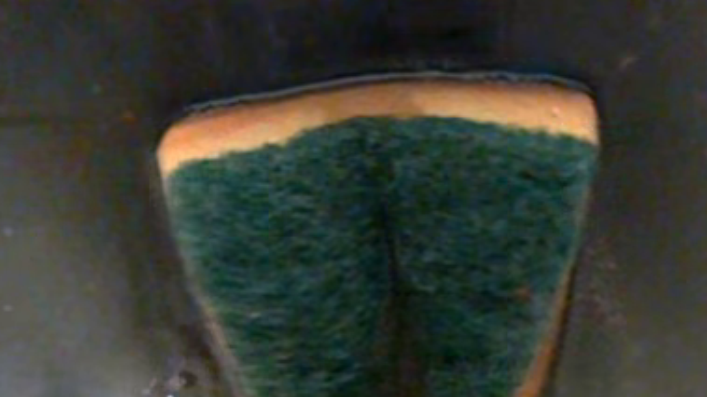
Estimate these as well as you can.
The camera sees the green-and-yellow sponge located at [385, 280] at a depth of 8.6 cm.
A string stretched from the point at [347, 8] to the green-and-yellow sponge located at [385, 280] would measure 3.9 cm.
The Euclidean distance from the point at [107, 155] to the point at [465, 66] measures 5.5 cm.
The point at [670, 177] appears at a camera distance of 9.2 cm.
Relative to the camera, the point at [96, 330] sits at a depth of 10.0 cm.
The camera sees the point at [465, 66] at a depth of 8.9 cm.
The distance from the camera to the point at [107, 155] is 9.4 cm.
